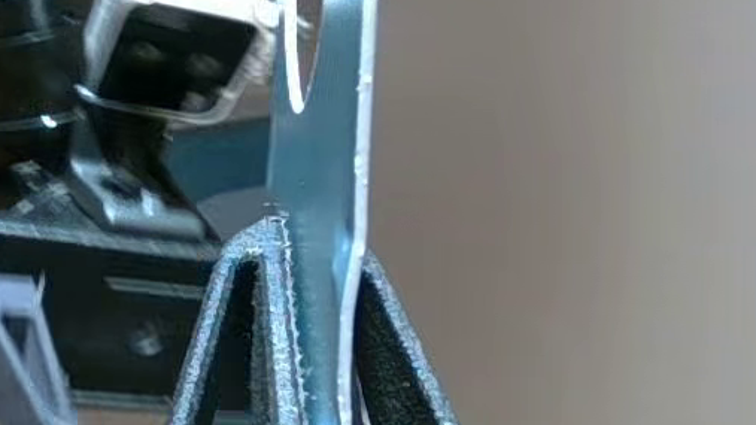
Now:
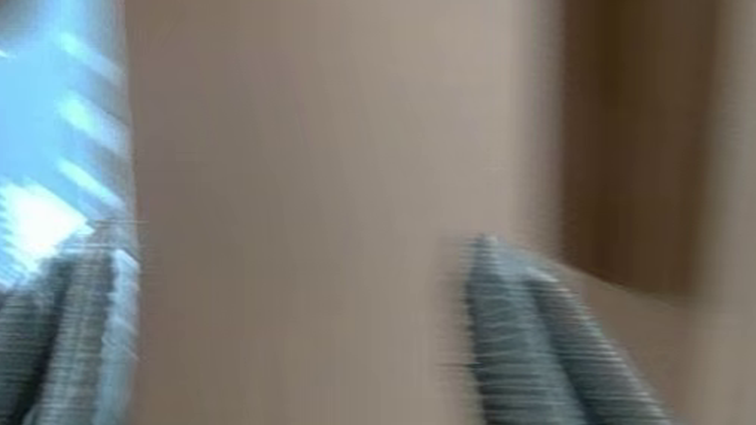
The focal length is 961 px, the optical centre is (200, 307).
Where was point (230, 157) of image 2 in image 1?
[541, 131]
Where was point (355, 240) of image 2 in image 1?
[670, 254]
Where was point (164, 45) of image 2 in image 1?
out of view
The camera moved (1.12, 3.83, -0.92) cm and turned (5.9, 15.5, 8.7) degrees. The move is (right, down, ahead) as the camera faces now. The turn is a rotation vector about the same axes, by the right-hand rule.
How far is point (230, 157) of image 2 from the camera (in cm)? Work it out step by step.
Match in image 1: (541, 131)
Lens distortion: small
Without the rotation = (541, 131) rotated by (-5.9, -15.5, -8.7) degrees = (245, 211)
Shift in y = 211 - 157 = 54 px
Pixels from centre = 211 - 307 = -96 px
Depth = (focal length · move down - pixels from centre · move ahead) / shift = (961 · 3.83 - (-96) · (-0.92)) / 54 = (3680.63 - 88.32) / 54 = 3592.31 / 54 = 66.5 cm
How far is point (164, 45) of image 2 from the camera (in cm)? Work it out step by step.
Match in image 1: out of view, so can't triangulate
Depth ≈ 72.4 cm
